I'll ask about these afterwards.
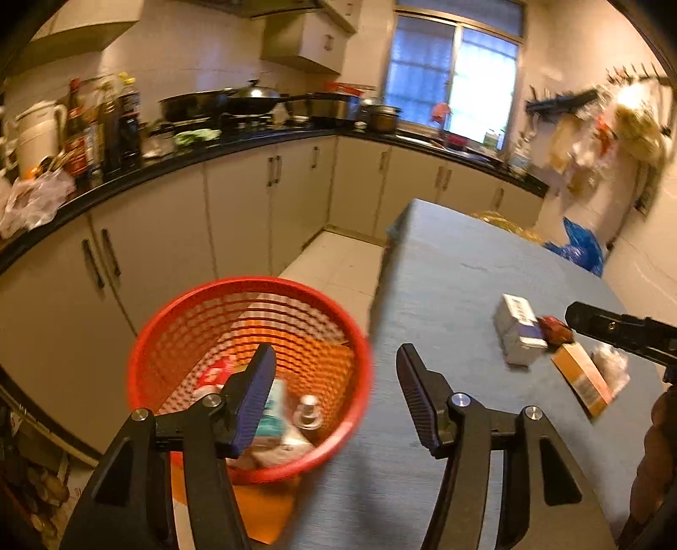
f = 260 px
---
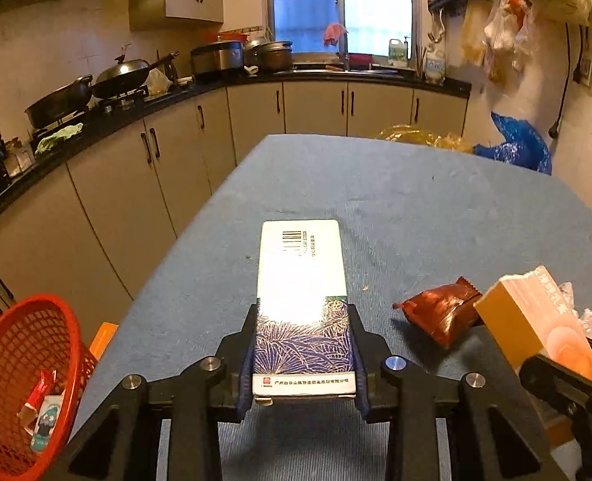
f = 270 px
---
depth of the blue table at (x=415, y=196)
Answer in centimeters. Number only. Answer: 30.6
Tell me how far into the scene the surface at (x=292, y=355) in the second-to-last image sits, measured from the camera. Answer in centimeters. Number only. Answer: 27.1
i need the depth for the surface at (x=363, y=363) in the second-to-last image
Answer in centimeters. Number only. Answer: 19.8
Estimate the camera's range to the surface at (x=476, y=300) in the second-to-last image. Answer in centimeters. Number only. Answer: 30.4
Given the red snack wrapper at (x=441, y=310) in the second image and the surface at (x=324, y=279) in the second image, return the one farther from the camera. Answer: red snack wrapper at (x=441, y=310) in the second image
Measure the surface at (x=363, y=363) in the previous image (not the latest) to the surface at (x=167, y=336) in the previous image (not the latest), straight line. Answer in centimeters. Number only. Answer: 19.0
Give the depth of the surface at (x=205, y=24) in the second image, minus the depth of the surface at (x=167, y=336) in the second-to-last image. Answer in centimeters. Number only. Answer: 124.6
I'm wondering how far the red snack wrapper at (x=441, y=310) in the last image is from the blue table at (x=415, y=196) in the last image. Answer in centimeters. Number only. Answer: 20.1
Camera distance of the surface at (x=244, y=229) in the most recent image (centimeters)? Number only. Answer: 26.0
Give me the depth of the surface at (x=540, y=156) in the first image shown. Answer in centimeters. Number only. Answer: 126.8
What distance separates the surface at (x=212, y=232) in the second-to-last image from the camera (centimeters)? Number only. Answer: 80.0
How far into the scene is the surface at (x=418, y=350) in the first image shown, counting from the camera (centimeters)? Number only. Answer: 22.6
